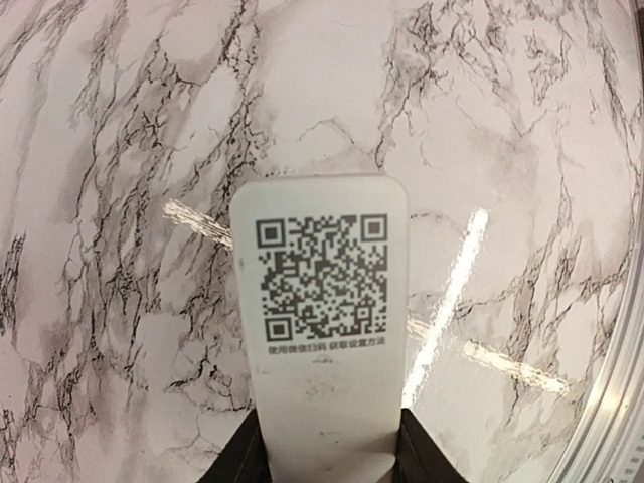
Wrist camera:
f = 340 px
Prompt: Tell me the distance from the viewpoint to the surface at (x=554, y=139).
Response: Approx. 183 millimeters

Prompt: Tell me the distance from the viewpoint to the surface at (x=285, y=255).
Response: Approx. 65 millimeters

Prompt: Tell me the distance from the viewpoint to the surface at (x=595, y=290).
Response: Approx. 177 millimeters

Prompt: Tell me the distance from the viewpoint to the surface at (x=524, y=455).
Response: Approx. 164 millimeters

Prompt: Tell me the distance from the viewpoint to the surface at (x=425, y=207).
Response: Approx. 172 millimeters

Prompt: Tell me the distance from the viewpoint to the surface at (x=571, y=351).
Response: Approx. 172 millimeters

